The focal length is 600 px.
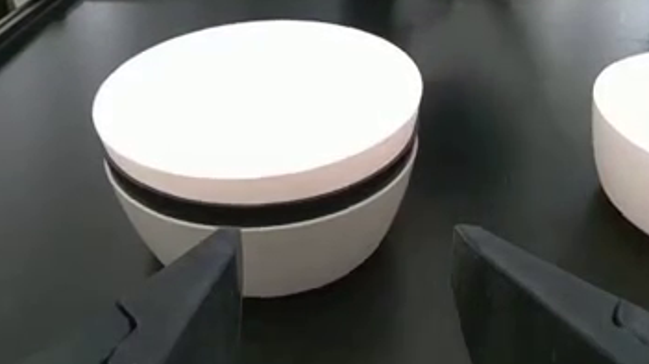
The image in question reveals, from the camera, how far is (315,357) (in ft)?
0.885

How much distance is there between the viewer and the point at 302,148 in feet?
0.800

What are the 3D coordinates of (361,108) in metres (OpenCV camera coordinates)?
(0.016, -0.034, 0.270)

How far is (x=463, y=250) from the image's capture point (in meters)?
0.102

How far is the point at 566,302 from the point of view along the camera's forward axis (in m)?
0.077

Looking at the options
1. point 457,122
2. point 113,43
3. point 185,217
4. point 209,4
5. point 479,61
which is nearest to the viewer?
point 185,217

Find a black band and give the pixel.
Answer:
(259, 211)

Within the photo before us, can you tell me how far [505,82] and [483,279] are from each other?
0.423 m

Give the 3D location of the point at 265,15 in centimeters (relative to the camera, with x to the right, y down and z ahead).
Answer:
(-6.3, -17.7, 62.6)

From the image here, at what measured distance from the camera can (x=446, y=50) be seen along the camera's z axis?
0.538m

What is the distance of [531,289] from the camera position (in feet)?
0.263

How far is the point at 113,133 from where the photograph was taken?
0.835ft

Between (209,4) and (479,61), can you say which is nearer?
(479,61)

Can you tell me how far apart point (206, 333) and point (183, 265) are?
0.54 inches

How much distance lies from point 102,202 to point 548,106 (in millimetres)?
325

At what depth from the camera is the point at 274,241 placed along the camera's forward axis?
24.8 centimetres

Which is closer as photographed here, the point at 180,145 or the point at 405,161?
the point at 180,145

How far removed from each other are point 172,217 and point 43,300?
10.5 cm
